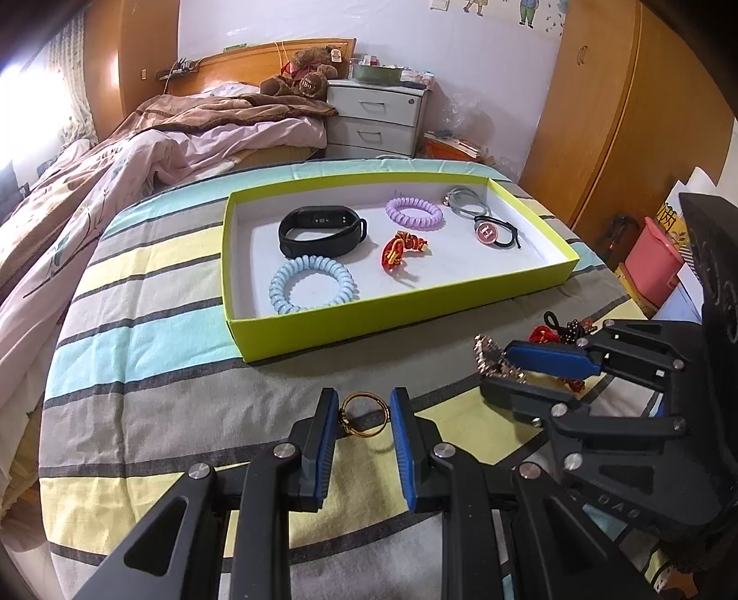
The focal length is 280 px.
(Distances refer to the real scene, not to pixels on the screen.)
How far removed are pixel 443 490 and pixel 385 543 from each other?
0.059 meters

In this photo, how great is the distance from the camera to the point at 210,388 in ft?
0.430

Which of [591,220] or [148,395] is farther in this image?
[591,220]

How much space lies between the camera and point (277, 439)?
12.1cm

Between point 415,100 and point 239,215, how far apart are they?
1044 mm

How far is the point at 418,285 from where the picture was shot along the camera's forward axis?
0.634 ft

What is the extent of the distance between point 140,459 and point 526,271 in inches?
10.22

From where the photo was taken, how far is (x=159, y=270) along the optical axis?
0.600 feet

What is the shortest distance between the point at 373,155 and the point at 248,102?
2.023ft

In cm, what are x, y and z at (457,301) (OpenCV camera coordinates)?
(5.7, -1.3, 16.9)

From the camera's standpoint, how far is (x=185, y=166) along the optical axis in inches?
21.17

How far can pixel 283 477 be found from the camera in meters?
0.069

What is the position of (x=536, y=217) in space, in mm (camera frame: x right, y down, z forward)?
(173, -107, 236)

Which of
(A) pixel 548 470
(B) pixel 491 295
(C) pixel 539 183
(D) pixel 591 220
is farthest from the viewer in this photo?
(C) pixel 539 183

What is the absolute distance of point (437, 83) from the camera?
105.0cm

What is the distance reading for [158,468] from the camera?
98 millimetres

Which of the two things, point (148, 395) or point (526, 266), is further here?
point (526, 266)

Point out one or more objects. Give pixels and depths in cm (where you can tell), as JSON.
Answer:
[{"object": "bed", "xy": [152, 333], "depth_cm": 14.6}, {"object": "gold ring", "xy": [364, 413]}, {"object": "lime-edged tray", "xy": [322, 339], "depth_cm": 15.0}]
